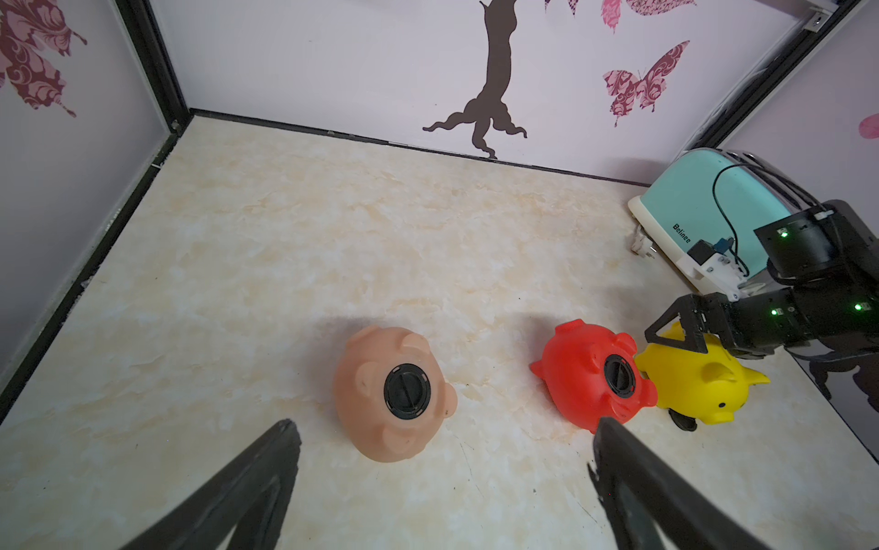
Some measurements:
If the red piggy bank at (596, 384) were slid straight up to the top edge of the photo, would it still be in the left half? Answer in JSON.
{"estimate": "no"}
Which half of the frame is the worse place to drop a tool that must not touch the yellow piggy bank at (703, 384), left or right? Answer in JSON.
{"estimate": "right"}
